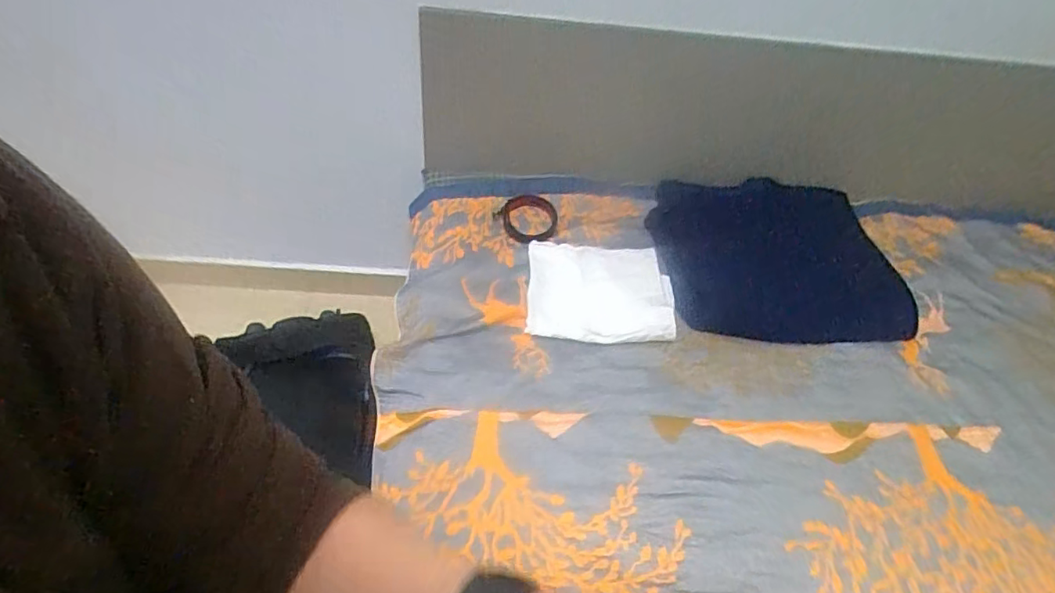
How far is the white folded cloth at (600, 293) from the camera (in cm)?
115.8
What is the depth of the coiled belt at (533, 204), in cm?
127.5
